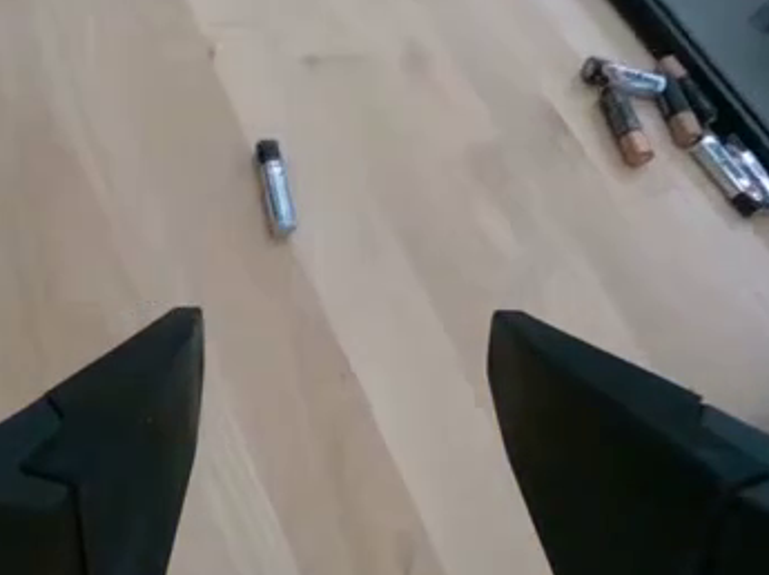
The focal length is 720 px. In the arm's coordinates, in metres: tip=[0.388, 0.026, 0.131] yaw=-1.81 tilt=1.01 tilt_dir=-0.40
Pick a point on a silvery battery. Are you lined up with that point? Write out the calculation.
Silvery battery: at (602, 72)
Spot straight below the gripper: (200, 532)
Gap right in the image ≈ 0.218 m
Gap up in the image ≈ 0.260 m
Image right, in the arm's axes = (cos(yaw), sin(yaw)) = (cos(-1.81), sin(-1.81)) = (-0.237, -0.972)
Image up, in the arm's axes = (-sin(yaw), cos(yaw)) = (0.972, -0.237)
Move = gap right × image right + gap up × image up = 0.218 × (-0.237, -0.972) + 0.260 × (0.972, -0.237) = (0.201, -0.274) m
Target = tip + move = (0.388, 0.026) + (0.201, -0.274) = (0.589, -0.248) m
Length of the move = √(0.201² + (-0.274)²) = 0.340 m
Lined up (within 0.02 m)? 0.340 ≥ 0.02, so no
